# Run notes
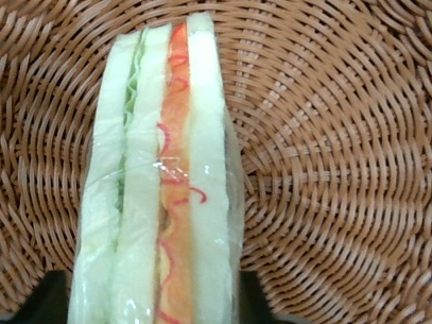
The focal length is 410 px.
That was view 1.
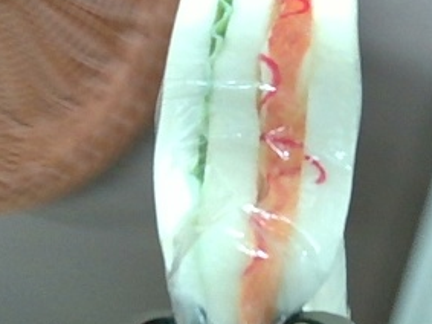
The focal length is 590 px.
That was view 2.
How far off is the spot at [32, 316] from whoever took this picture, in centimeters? 42.1
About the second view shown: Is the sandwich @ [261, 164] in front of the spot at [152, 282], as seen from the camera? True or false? true
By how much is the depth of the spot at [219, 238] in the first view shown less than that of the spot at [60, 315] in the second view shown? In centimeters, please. 28.5
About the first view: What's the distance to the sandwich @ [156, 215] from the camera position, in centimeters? 13.2
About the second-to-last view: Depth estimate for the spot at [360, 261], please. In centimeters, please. 22.5
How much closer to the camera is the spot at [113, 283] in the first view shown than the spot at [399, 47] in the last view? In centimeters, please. 17.8
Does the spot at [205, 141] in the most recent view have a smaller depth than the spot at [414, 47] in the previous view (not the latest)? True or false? true
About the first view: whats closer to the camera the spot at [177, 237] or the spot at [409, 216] spot at [177, 237]
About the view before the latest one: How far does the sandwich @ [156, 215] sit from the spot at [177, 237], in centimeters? 1.0
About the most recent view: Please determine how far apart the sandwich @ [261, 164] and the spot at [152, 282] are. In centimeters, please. 26.8
